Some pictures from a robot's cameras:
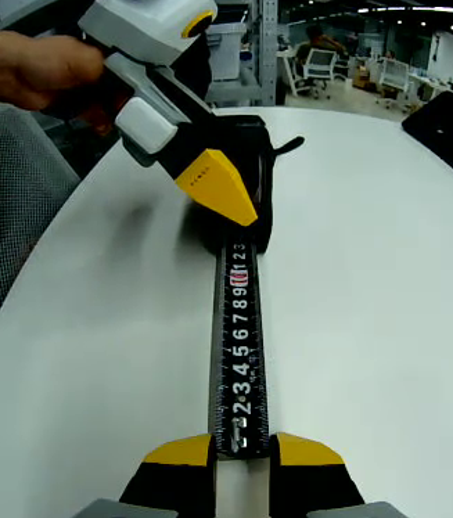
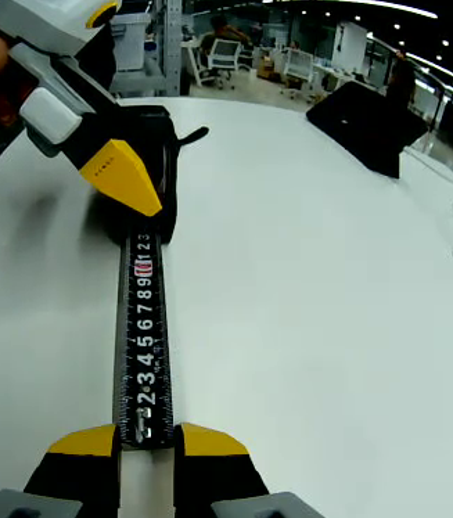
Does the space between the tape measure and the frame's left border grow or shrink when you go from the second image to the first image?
grow
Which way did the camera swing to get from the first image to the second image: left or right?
right
